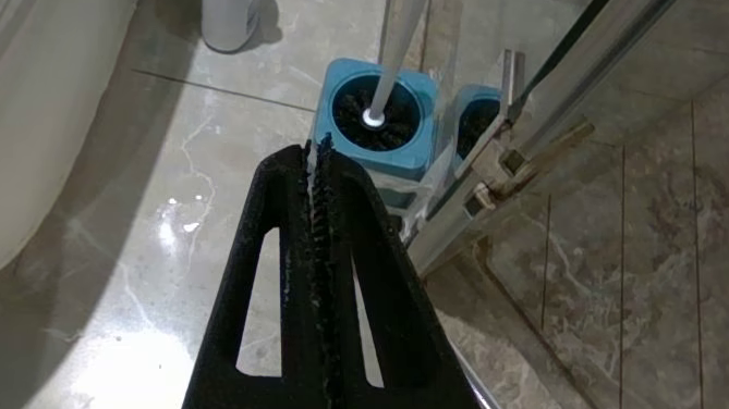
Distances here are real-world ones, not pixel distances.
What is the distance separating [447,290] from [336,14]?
386mm

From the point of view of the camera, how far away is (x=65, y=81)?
0.651 metres

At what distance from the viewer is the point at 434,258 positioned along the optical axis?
1.983ft

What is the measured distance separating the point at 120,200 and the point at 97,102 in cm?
12.0

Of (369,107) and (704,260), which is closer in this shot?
(369,107)

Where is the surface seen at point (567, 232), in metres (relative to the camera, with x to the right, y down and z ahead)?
(0.211, 0.031, 0.803)

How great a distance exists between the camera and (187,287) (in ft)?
2.314

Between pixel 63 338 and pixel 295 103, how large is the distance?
369 mm

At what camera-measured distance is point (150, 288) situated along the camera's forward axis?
2.280 ft

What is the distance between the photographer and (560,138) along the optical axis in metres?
0.412

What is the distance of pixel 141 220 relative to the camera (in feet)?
2.359

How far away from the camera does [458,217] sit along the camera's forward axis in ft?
1.776

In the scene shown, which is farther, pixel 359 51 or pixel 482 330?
pixel 359 51

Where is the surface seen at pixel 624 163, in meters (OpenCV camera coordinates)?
(0.288, -0.046, 0.862)

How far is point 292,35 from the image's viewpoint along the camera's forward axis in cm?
85.6

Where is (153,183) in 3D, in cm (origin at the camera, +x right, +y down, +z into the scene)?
(-23.0, -2.2, 73.7)

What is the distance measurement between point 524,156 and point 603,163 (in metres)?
0.446

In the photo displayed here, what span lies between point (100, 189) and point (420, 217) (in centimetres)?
34.0

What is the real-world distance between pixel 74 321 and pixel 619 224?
0.589 metres

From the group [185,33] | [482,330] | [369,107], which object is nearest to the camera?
[369,107]

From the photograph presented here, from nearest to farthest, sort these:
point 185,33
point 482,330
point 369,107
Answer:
point 369,107 → point 482,330 → point 185,33

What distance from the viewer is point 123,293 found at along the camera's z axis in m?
0.686

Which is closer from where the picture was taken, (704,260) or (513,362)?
(513,362)
